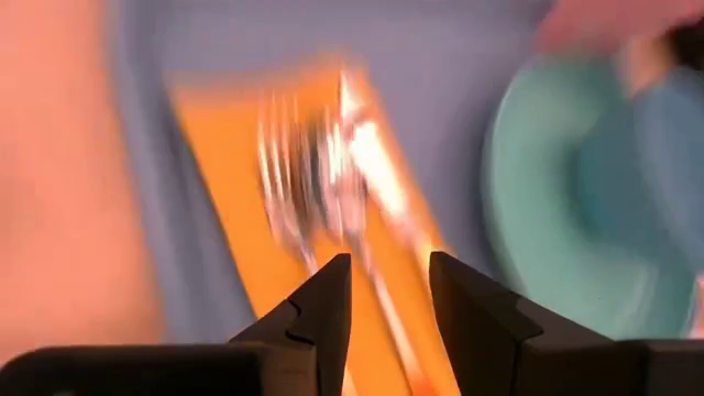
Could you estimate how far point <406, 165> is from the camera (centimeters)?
around 24.2 cm
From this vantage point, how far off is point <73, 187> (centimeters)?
around 15.5 cm
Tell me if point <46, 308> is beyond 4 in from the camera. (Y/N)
Y
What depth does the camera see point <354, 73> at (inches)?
around 9.2 in
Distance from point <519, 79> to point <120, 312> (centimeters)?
around 30.6 cm
